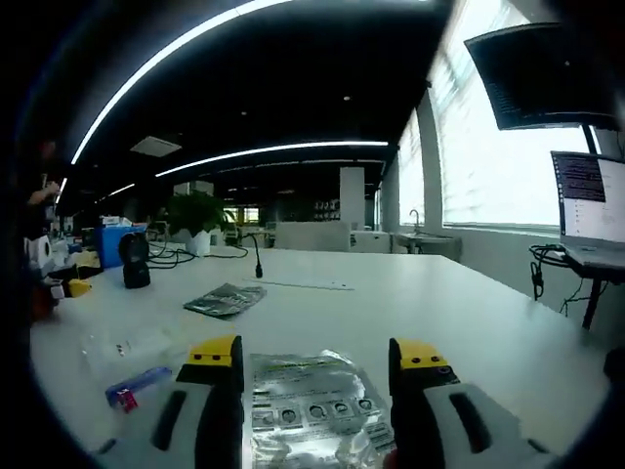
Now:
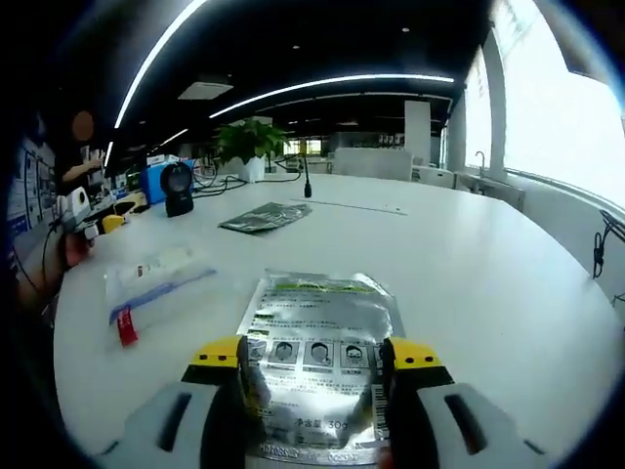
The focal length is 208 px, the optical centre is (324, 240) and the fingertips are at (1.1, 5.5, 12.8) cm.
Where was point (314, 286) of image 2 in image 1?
[294, 365]
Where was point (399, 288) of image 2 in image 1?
[360, 356]
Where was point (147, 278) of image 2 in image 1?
[132, 358]
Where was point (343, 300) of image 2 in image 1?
[320, 372]
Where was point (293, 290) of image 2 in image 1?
[278, 370]
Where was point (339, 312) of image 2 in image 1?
[321, 381]
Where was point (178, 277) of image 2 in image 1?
[166, 360]
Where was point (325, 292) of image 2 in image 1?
[304, 368]
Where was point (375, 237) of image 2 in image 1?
[330, 316]
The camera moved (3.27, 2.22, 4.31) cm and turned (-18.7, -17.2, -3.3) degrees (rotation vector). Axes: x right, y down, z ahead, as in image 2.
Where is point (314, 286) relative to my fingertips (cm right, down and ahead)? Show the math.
In image 1: (294, 365)
Lens distortion: too large to triangulate
Depth ~ 17.5 cm
Right of the camera = (x - centre x) * depth / focal length = (314 - 324) * 17.5 / 208 = -0.8 cm
Down from the camera = (y - centre y) * depth / focal length = (286 - 240) * 17.5 / 208 = 3.9 cm
Offset = (right, down, depth) - fingertips = (-0.8, 3.9, 17.5) - (1.1, 5.5, 12.8) = (-1.9, -1.6, 4.7) cm
Between the fingers? no
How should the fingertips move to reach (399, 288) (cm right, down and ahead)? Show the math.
In image 1: (360, 356)
Lens distortion: too large to triangulate
Depth ~ 18.0 cm
Right of the camera ~ 7.0 cm
Down from the camera ~ 4.4 cm
Offset = (right, down, depth) - fingertips = (7.0, 4.4, 18.0) - (1.1, 5.5, 12.8) = (5.9, -1.1, 5.2) cm
Between the fingers? no
